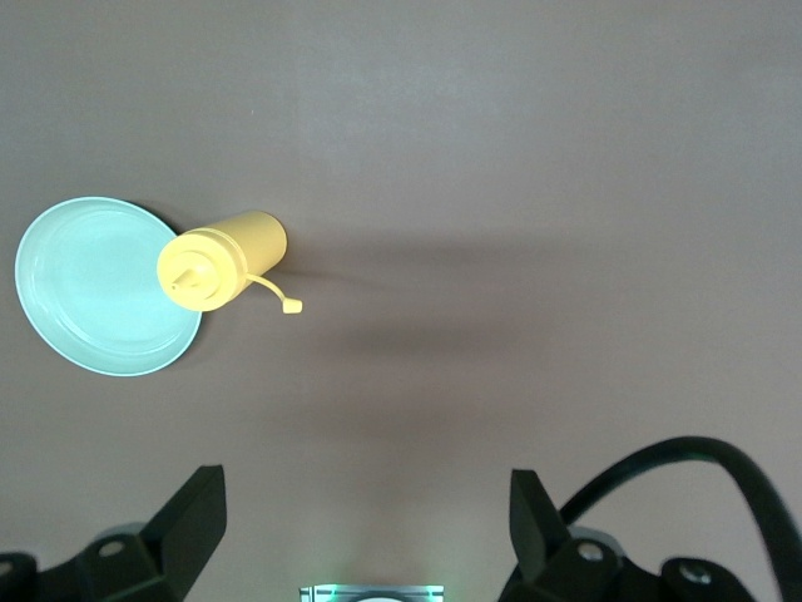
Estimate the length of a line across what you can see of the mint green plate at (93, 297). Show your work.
True size ≈ 19.6 cm
Edges: (76, 200), (131, 375)
Size in pixels = √((131 − 76)² + (375 − 200)²) = 183 px
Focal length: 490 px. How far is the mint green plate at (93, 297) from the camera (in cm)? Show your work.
Depth = focal length × true size / size in pixels = 490 × 19.6 / 183 = 52.5 cm
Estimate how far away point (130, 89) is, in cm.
48.3
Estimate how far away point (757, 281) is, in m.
0.54
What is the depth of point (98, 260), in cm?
52.7
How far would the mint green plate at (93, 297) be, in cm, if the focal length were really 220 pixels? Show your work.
Depth = focal length × true size / size in pixels = 220 × 19.6 / 183 = 23.6 cm
